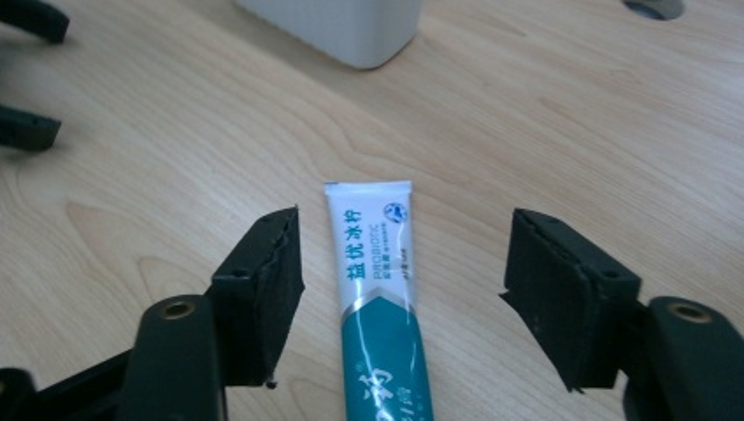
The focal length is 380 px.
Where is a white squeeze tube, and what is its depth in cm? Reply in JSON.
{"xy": [386, 379], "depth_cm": 14.6}
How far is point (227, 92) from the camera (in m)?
0.243
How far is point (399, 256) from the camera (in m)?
0.178
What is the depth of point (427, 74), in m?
0.256
